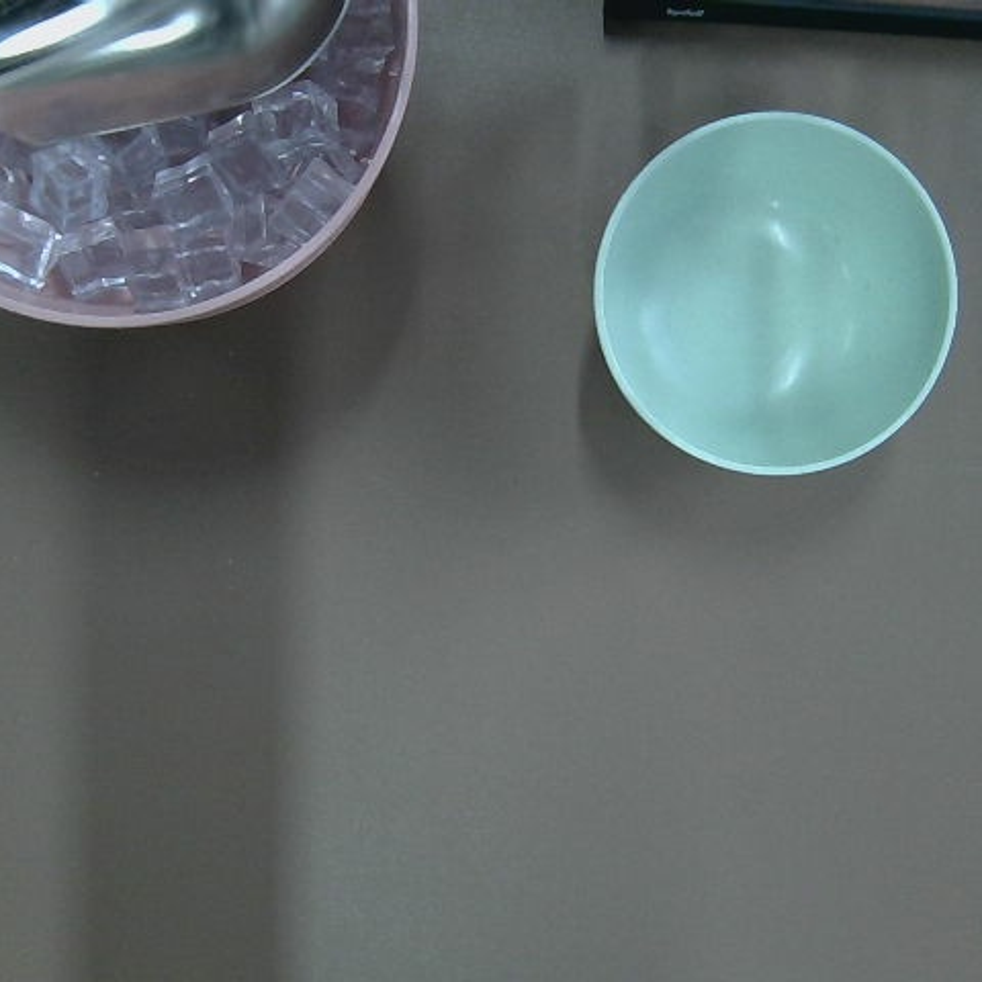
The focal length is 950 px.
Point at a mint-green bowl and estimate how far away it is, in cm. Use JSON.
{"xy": [776, 264], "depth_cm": 40.3}
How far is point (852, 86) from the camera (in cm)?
41.1
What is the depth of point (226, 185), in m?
0.349
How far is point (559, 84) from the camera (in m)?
0.408
